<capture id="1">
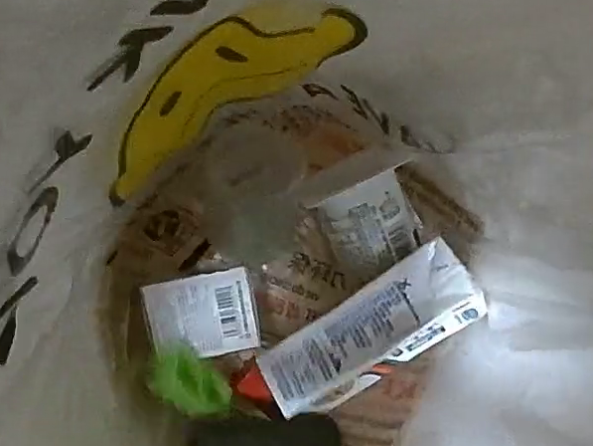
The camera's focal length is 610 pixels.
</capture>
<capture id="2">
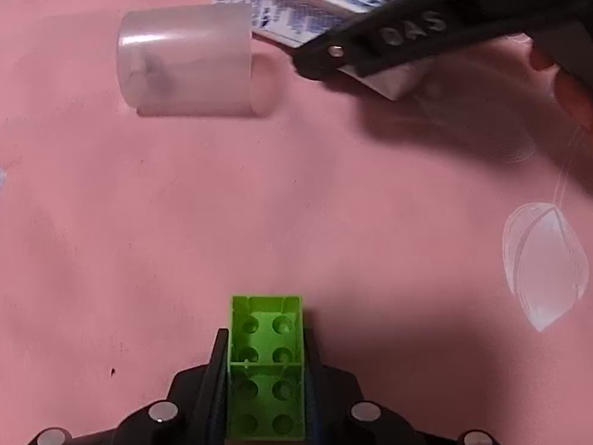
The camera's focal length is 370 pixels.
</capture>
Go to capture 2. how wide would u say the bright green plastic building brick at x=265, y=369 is Around 2.1 cm, I'd say.
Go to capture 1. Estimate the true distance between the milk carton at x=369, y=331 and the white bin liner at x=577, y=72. I get 18.2 cm.
